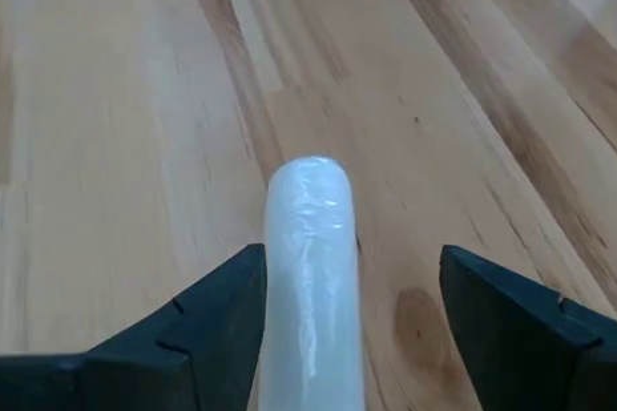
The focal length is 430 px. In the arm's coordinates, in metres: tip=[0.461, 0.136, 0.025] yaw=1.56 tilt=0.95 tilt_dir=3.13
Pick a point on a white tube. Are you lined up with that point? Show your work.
White tube: at (311, 299)
Spot straight below the gripper: (354, 275)
Offset right in the image ≈ -0.011 m
Offset up in the image ≈ -0.008 m
Image right, in the arm's axes = (cos(yaw), sin(yaw)) = (cos(1.56), sin(1.56)) = (0.011, 1.000)
Image up, in the arm's axes = (-sin(yaw), cos(yaw)) = (-1.000, 0.011)
Move = offset right × image right + offset up × image up = -0.011 × (0.011, 1.000) + (-0.008) × (-1.000, 0.011) = (0.008, -0.011) m
New position = tip + move = (0.461, 0.136) + (0.008, -0.011) = (0.469, 0.125) m
Distance to move = √(0.008² + (-0.011)²) = 0.014 m
Lined up (within 0.02 m)? 0.014 < 0.02, so yes
